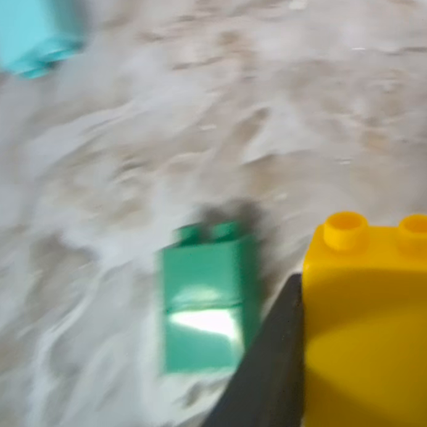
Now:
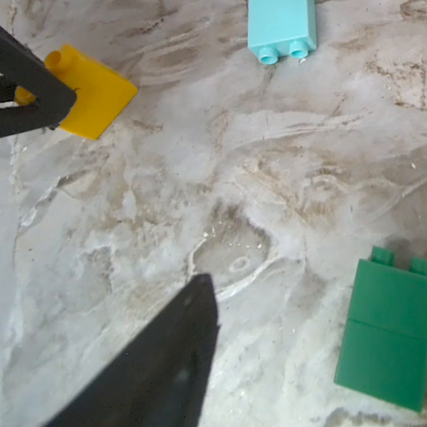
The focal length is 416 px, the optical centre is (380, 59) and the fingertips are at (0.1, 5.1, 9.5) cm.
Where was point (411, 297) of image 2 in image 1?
[213, 268]
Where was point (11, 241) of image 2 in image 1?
out of view
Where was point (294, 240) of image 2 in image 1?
[116, 247]
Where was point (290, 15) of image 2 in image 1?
[29, 17]
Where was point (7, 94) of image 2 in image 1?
out of view
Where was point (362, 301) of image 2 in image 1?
[172, 290]
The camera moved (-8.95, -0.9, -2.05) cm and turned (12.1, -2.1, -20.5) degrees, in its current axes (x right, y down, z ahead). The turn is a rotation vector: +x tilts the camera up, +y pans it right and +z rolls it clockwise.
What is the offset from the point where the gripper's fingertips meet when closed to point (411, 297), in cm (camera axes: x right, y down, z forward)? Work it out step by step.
In image 1: (213, 268)
Lens distortion: small
Corrected for the turn = (213, 268) rotated by (-12.1, 2.1, 20.5) degrees = (126, 304)
Parallax in x = 126 - 411 = -285 px
Pixels from centre = 126 - 380 = -254 px
Depth = (focal length * move right - pixels from centre * move ahead) / parallax = (416 * (-8.95) - (-254) * (-2.05)) / (-285) = (-3723.2 - 520.7) / (-285) = -4243.9 / (-285) = 14.9 cm
Right of the camera: about 1.1 cm
Down from the camera: about 8.0 cm
Offset = (right, down, depth) - fingertips = (1.1, 8.0, 14.9) - (0.1, 5.1, 9.5) = (1.0, 2.9, 5.4) cm
Between the fingers? no
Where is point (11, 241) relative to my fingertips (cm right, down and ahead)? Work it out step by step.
In image 1: out of view, so can't triangulate
Depth by eye: about 20.1 cm
Right of the camera: about -17.9 cm
Down from the camera: about 8.3 cm
Offset = (right, down, depth) - fingertips = (-17.9, 8.3, 20.1) - (0.1, 5.1, 9.5) = (-18.0, 3.2, 10.6) cm
Between the fingers? no
